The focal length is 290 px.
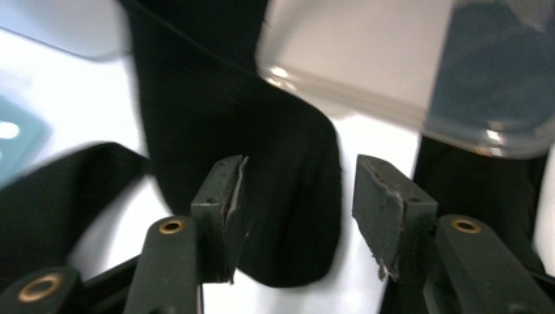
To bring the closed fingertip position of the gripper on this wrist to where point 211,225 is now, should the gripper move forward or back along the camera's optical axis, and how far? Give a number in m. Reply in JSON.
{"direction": "back", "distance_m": 0.045}

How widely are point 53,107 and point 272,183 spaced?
151mm

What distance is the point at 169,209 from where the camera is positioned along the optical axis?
0.137 meters

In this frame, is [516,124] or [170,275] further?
[516,124]

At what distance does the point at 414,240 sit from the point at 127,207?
13.6 cm

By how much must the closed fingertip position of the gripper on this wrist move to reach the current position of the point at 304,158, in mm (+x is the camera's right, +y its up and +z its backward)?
(4, 6, -28)

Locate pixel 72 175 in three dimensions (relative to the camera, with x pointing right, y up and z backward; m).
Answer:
(-0.096, -0.009, -0.132)

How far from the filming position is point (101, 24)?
0.159 metres

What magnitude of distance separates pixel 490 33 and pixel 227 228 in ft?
0.588

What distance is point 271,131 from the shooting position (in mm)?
137

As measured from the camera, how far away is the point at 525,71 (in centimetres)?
14.5

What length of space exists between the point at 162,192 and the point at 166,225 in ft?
0.251

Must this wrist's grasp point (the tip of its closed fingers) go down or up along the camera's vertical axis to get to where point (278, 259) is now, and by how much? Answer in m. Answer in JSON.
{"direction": "down", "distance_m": 0.040}

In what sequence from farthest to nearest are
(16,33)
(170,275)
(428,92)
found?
(16,33), (428,92), (170,275)

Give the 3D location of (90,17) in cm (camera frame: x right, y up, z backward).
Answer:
(-10.1, 7.6, -15.3)

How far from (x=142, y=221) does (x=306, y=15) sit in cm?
15.4

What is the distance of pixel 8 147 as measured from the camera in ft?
0.494

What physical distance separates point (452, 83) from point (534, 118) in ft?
0.131

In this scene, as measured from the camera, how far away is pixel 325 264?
0.128m

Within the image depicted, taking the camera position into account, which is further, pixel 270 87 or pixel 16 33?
pixel 16 33

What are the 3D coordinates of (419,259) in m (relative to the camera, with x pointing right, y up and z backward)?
(0.035, -0.025, -0.069)

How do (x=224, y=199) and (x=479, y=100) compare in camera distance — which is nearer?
(x=224, y=199)

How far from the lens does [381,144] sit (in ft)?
0.474

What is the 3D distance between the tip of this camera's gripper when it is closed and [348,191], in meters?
0.036

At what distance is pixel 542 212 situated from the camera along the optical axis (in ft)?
0.528

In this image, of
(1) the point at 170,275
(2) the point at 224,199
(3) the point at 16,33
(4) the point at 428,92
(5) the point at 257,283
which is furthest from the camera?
(3) the point at 16,33

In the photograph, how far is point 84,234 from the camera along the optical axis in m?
0.142
